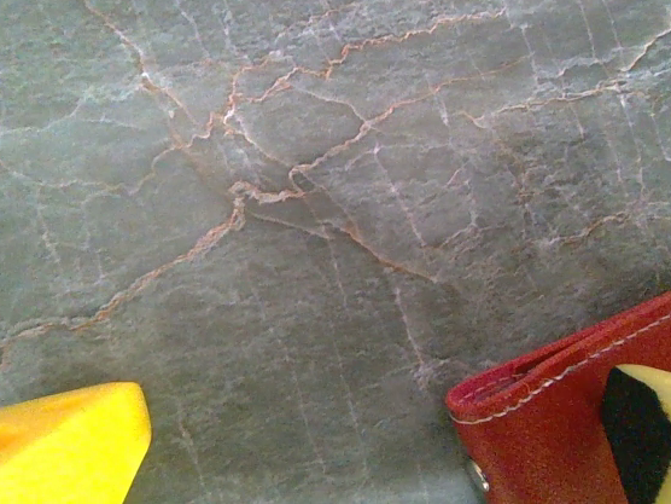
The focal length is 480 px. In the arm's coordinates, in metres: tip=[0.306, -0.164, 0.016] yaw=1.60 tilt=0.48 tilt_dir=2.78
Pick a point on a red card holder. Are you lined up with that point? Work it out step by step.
Red card holder: pixel (524, 416)
Going straight down, the gripper lands at: (364, 378)
Gap right in the image ≈ 0.029 m
Gap up in the image ≈ -0.005 m
Image right, in the arm's axes = (cos(yaw), sin(yaw)) = (cos(1.60), sin(1.60)) = (-0.029, 1.000)
Image up, in the arm's axes = (-sin(yaw), cos(yaw)) = (-1.000, -0.029)
Move = gap right × image right + gap up × image up = 0.029 × (-0.029, 1.000) + (-0.005) × (-1.000, -0.029) = (0.004, 0.029) m
Target = tip + move = (0.306, -0.164) + (0.004, 0.029) = (0.310, -0.135) m
Distance to move = √(0.004² + 0.029²) = 0.029 m
Lined up (within 0.02 m)? 0.029 ≥ 0.02, so no
